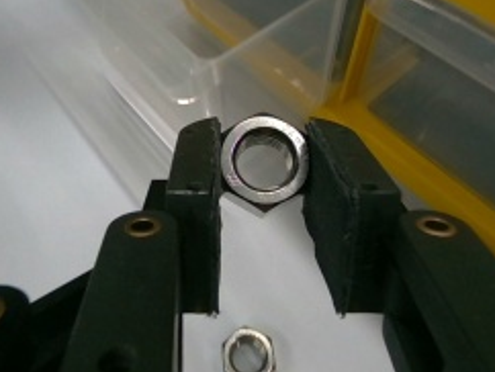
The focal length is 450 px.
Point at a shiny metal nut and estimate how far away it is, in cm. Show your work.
Pixel: (246, 342)
Edge pixels: (223, 350), (273, 350)
Size in the image = 273 - 223 = 50 px
Real size ≈ 2.0 cm
Depth = focal length × real size / size in the image = 450 × 2.0 / 50 = 18.0 cm
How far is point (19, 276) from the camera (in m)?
0.209
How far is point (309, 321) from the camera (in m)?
0.193
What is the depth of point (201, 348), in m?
0.188
